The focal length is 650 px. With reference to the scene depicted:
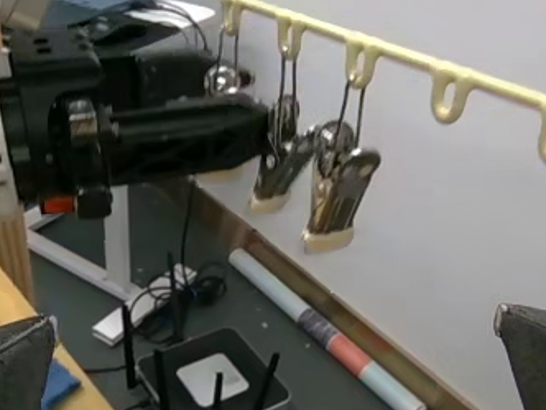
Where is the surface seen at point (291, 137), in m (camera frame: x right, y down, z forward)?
(0.007, -0.025, 0.251)

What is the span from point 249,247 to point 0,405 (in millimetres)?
1419

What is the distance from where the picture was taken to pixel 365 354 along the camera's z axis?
4.147 ft

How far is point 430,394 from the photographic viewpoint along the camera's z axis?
3.835 ft

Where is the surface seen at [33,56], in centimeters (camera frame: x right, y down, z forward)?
(-8.3, -5.1, 22.2)

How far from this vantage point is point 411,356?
3.866ft

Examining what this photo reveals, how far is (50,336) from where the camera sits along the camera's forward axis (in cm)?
10.0

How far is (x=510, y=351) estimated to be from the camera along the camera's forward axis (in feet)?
0.349

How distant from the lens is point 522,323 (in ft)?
0.335

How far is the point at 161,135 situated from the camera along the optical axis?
23.4 centimetres

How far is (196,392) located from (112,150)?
3.271 ft

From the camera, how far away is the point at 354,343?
50.66 inches

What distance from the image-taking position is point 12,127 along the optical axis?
0.218m

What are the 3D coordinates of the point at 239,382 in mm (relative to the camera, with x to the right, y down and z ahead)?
(-64, 334, 1183)
